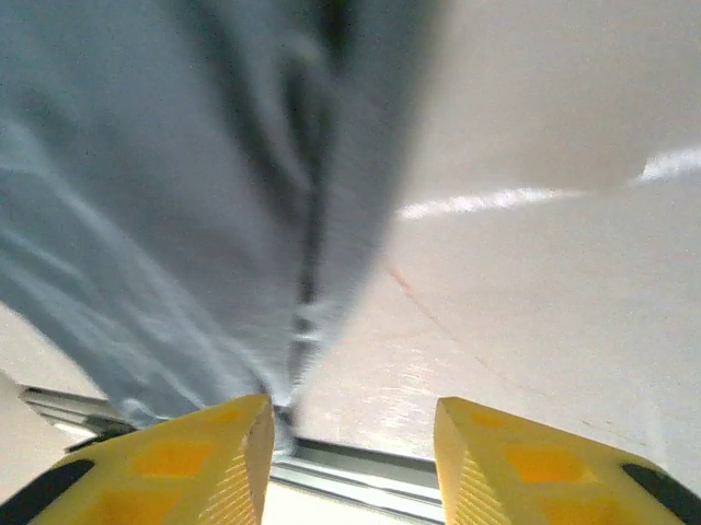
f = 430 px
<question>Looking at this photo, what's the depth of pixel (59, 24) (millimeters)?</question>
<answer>About 142 millimeters.</answer>
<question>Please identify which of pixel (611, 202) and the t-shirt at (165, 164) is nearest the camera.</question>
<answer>Pixel (611, 202).</answer>
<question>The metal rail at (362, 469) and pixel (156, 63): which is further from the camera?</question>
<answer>The metal rail at (362, 469).</answer>
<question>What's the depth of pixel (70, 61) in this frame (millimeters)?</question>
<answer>About 151 millimeters.</answer>
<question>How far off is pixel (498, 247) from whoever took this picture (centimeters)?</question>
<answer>About 12.5 centimeters.</answer>
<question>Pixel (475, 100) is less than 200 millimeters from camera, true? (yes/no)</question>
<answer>Yes.</answer>
